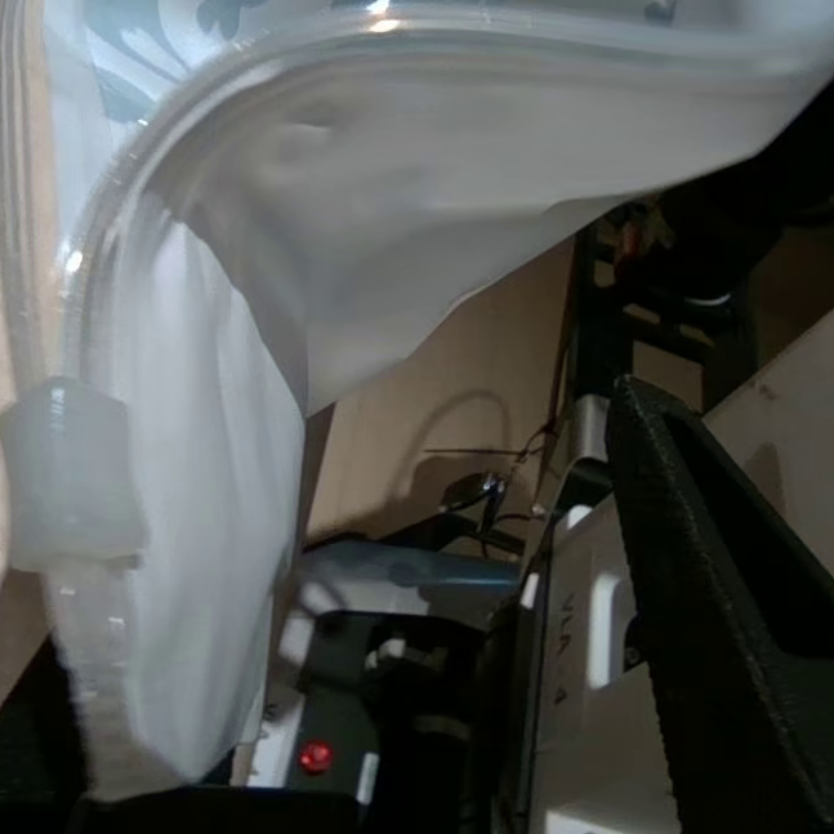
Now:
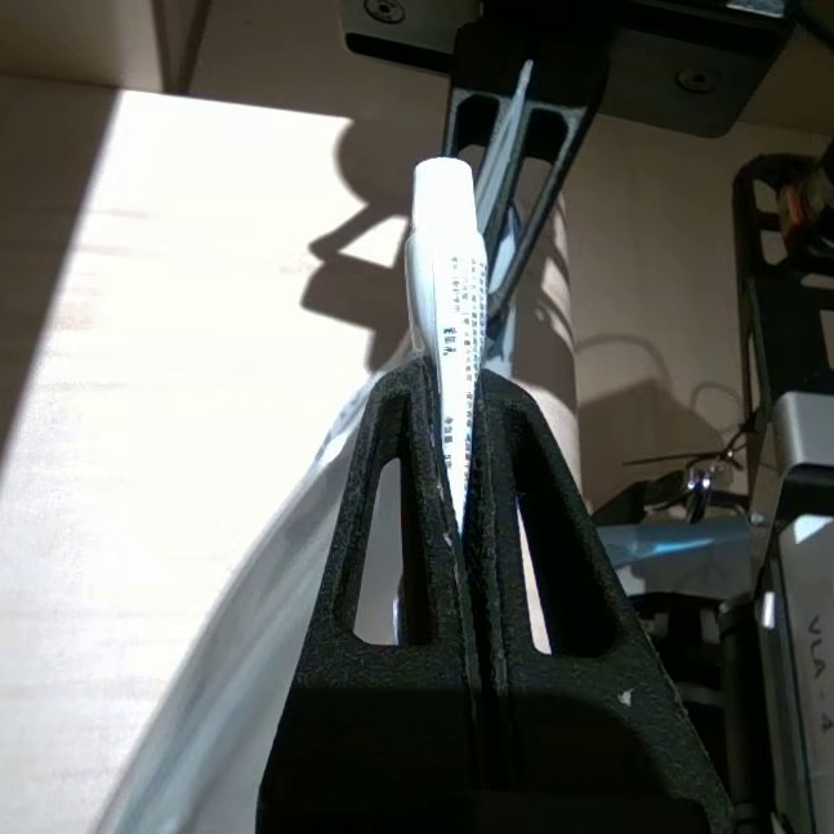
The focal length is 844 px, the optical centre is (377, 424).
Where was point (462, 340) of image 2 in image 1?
moved
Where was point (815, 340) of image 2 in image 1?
[623, 363]
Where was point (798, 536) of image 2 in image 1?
[570, 522]
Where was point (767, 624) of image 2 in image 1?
[527, 605]
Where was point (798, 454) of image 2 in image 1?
[585, 449]
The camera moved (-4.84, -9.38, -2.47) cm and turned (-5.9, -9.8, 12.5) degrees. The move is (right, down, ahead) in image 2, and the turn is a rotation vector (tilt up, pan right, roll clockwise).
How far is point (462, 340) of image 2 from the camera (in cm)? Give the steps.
Same point in image 1: it moved, so can't triangulate
Estimated depth ≈ 11.8 cm
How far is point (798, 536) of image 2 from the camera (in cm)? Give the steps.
Same point in image 1: (570, 522)
Lens distortion: small
With the camera's turn undone = (570, 522) rotated by (5.9, 9.8, -12.5) degrees = (736, 376)
Shift in y = 376 - 536 = -160 px
Pixels from centre = 376 - 424 = -48 px
Depth = (focal length * move down - pixels from centre * move ahead) / shift = (844 * (-9.38) - (-48) * (-2.47)) / (-160) = (-7916.72 - 118.56) / (-160) = -8035.28 / (-160) = 50.2 cm
